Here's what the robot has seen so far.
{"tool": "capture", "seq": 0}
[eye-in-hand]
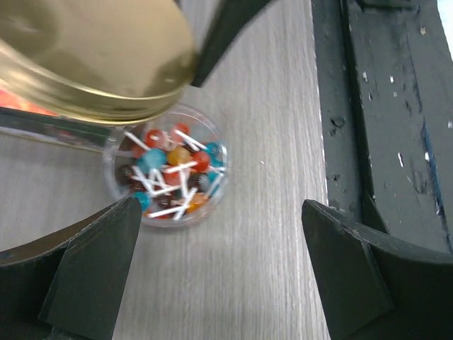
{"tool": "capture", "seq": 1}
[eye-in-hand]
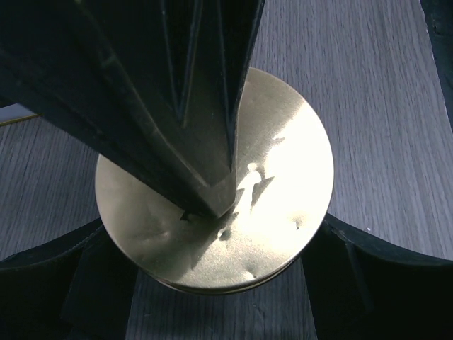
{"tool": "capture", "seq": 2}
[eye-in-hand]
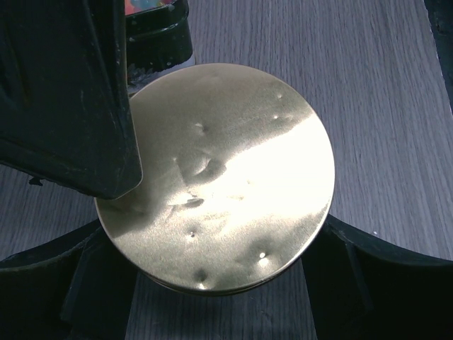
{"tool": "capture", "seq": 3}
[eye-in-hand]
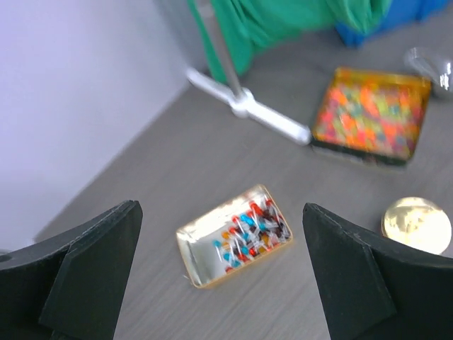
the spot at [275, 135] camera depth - 59.9 centimeters
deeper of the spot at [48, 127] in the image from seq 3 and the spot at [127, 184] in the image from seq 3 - the spot at [127, 184] in the image from seq 3
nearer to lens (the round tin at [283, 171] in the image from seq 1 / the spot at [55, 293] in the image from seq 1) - the spot at [55, 293] in the image from seq 1
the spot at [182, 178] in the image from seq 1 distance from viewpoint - 6.2 centimeters
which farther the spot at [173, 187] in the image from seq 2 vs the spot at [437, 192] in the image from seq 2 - the spot at [437, 192] in the image from seq 2
